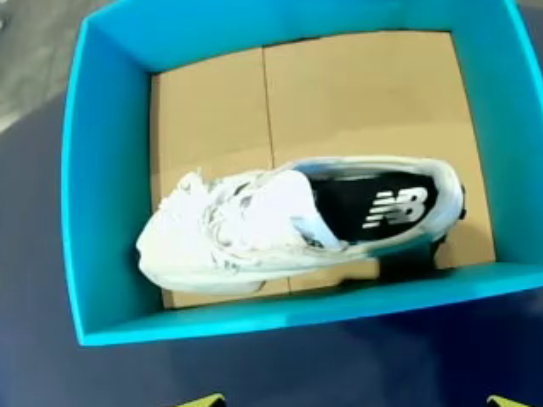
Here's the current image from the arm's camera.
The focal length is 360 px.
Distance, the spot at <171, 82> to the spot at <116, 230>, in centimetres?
19.1 cm
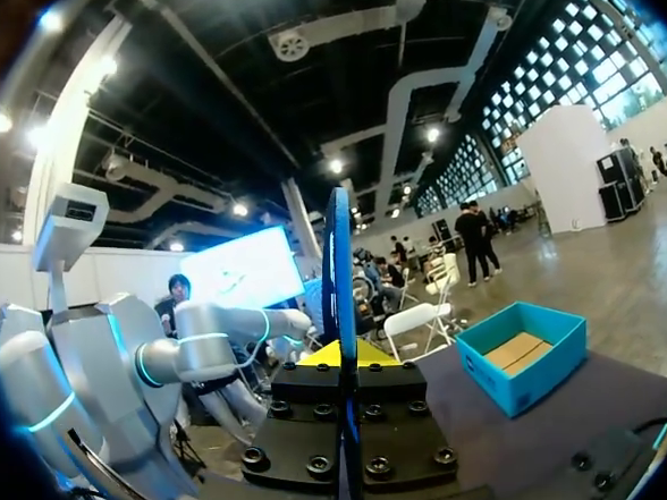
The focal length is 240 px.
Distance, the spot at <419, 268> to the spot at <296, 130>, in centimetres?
472.4 cm
